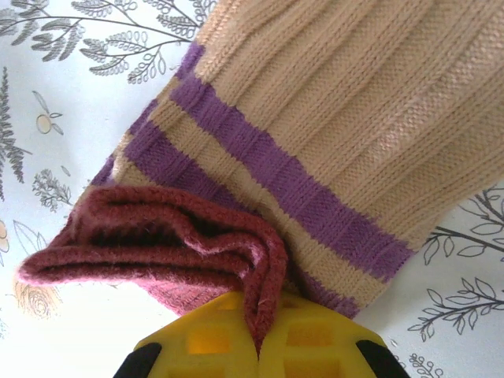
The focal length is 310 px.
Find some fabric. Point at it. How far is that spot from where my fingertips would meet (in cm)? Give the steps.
Where the fingertips would meet: pixel (258, 305), depth: about 9.3 cm
Fabric: pixel (342, 121), depth: about 7.2 cm
Ahead = object depth - fingertip depth = 7.2 - 9.3 = -2.1 cm
Right of the fingertips: about 1.9 cm
Down from the fingertips: about -5.1 cm
Total distance = sqrt(ahead^2 + right^2 + down^2) = sqrt((-2.1)^2 + 1.9^2 + (-5.1)^2) = 5.8 cm
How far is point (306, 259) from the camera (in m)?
0.08
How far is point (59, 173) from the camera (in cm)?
12.8
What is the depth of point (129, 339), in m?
0.13
